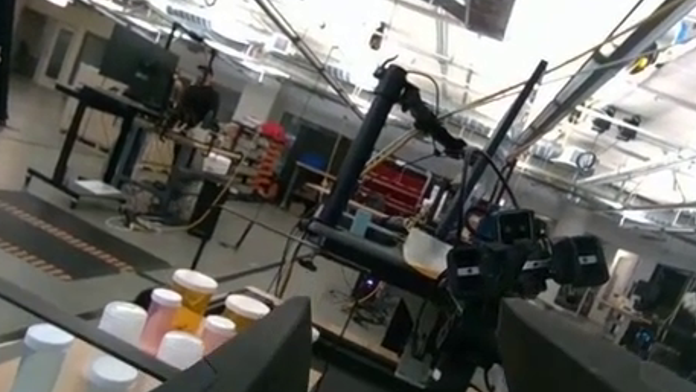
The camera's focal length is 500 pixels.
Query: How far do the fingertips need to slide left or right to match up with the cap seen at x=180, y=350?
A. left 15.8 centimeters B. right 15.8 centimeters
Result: A
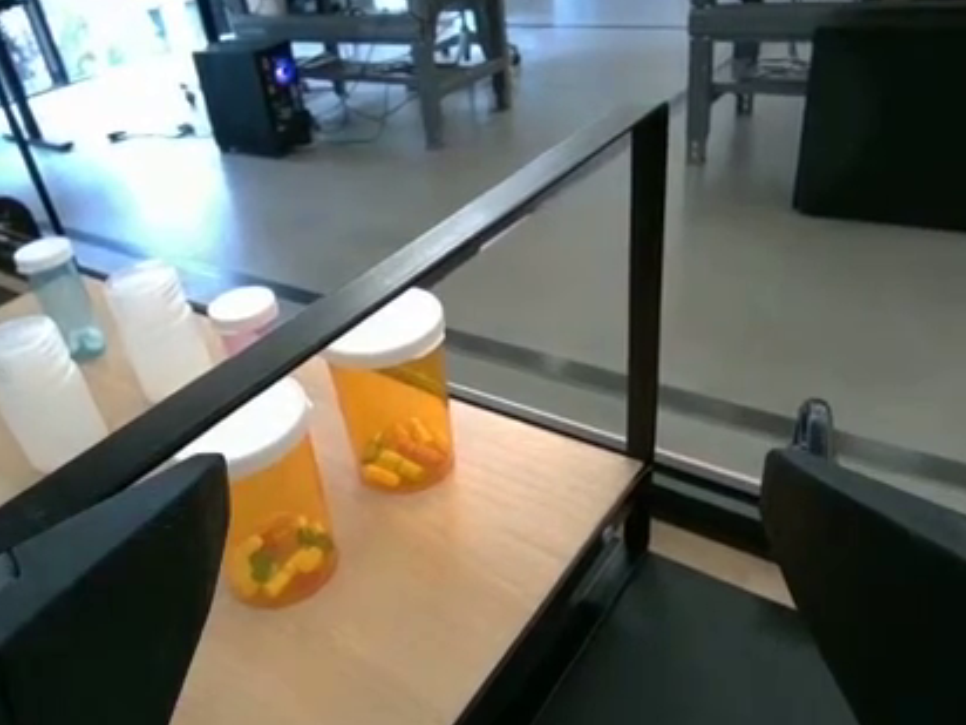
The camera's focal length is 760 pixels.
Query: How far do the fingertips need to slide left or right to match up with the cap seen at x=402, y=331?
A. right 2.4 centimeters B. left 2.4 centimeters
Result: B
